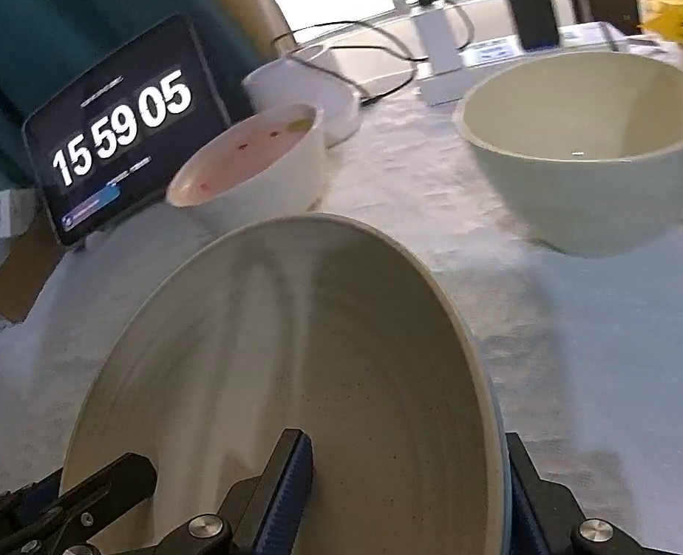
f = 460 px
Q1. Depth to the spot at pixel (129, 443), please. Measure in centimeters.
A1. Its depth is about 17.6 cm.

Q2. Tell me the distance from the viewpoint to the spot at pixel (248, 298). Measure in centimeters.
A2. Roughly 18.0 cm.

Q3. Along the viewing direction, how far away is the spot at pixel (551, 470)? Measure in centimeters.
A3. I'd estimate 13.4 cm.

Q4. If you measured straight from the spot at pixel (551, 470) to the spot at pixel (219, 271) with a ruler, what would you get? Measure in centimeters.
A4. About 14.9 cm apart.

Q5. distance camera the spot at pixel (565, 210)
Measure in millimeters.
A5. 160 mm or so.

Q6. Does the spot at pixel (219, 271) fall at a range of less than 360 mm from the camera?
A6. yes

